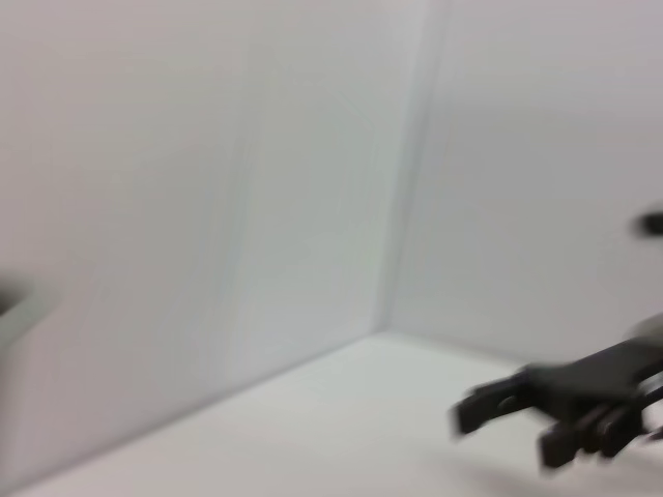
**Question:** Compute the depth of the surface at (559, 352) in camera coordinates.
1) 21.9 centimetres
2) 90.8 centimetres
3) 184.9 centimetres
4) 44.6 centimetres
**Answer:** 2) 90.8 centimetres

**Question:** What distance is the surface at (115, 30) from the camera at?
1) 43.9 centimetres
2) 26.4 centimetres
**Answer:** 1) 43.9 centimetres

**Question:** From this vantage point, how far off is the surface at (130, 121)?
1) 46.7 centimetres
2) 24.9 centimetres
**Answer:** 1) 46.7 centimetres

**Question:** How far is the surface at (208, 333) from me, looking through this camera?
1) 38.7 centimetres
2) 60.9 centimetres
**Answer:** 2) 60.9 centimetres

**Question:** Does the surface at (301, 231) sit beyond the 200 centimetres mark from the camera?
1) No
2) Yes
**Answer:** 1) No

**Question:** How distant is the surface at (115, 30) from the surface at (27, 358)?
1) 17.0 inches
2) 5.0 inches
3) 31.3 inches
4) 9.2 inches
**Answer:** 4) 9.2 inches

